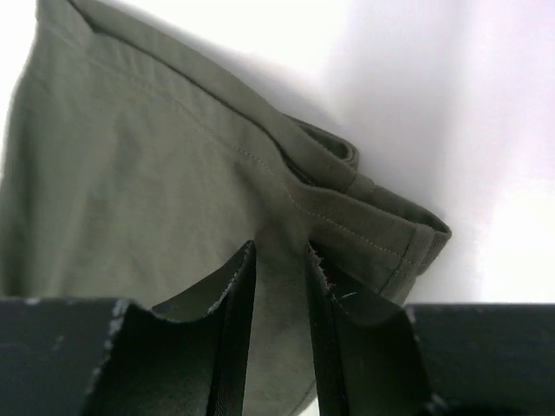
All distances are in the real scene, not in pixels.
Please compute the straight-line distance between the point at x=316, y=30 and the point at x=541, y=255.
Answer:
about 132 millimetres
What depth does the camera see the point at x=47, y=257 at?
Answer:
about 235 millimetres
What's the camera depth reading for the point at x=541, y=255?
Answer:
about 127 millimetres
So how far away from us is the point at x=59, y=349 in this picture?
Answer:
about 36 millimetres
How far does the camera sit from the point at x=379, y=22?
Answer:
about 140 millimetres
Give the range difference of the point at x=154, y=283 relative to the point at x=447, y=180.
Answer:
about 66 millimetres
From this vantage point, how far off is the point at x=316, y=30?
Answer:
about 151 millimetres
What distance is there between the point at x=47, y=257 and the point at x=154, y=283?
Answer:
about 95 millimetres
